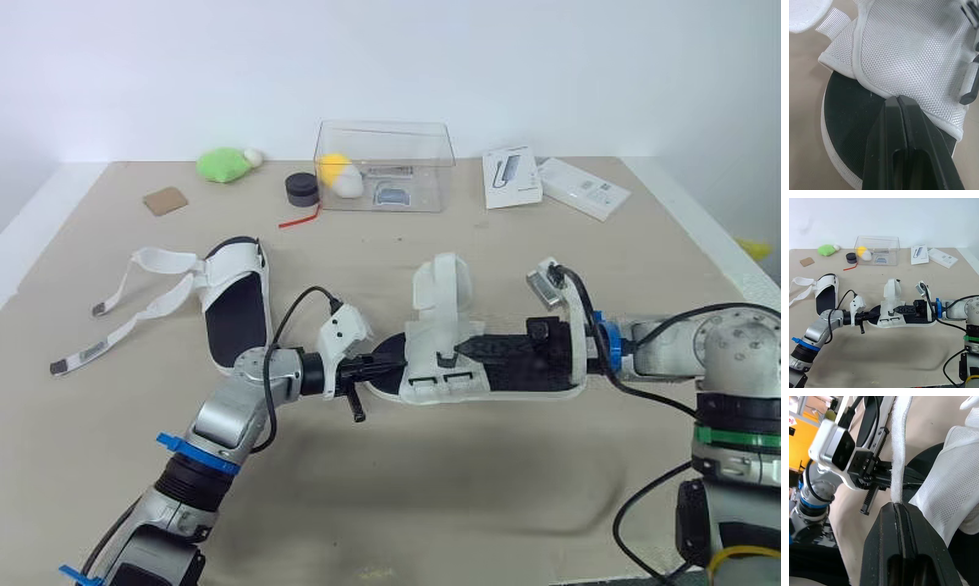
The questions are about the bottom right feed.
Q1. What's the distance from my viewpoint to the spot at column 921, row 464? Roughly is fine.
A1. It's 8 in away.

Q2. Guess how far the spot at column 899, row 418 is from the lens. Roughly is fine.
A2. Estimated at 3 in.

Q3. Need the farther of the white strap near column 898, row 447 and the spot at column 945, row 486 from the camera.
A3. I think the spot at column 945, row 486.

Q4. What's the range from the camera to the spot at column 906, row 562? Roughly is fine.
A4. 2 in.

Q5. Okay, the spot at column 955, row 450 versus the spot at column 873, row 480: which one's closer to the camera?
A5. Going with the spot at column 955, row 450.

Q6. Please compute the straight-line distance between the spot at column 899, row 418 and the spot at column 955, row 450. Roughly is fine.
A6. roughly 3 in

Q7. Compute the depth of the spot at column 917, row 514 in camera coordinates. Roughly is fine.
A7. I'd estimate 3 in.

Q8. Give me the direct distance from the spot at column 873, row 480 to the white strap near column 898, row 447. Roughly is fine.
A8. Around 5 in, point to point.

